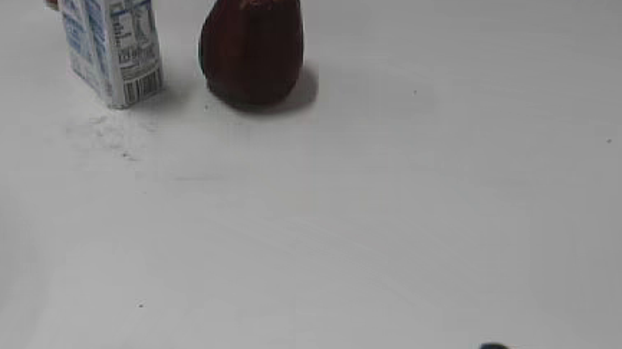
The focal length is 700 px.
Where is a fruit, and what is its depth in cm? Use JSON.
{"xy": [250, 38], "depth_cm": 46.1}
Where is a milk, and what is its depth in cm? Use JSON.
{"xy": [111, 20], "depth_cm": 45.0}
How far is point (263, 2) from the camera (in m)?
0.45
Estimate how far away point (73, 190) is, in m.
0.46
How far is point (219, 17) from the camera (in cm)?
46.7
